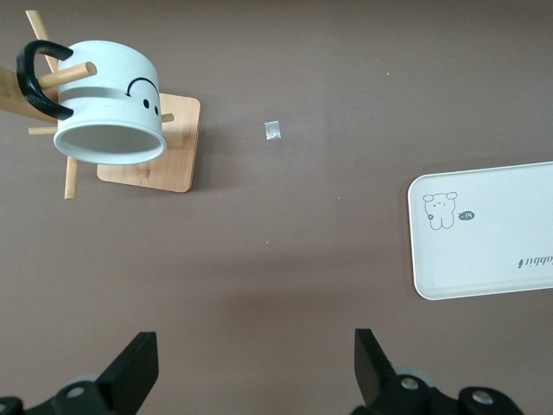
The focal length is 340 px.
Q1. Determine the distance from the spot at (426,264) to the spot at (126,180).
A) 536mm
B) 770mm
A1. A)

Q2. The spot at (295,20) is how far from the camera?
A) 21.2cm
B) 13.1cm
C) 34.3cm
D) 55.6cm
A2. D)

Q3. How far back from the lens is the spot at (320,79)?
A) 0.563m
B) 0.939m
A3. A)

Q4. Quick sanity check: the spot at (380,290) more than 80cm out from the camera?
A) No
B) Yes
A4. A)

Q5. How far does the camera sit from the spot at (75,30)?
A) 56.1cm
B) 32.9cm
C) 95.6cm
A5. A)

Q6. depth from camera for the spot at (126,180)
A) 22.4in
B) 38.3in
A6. A)

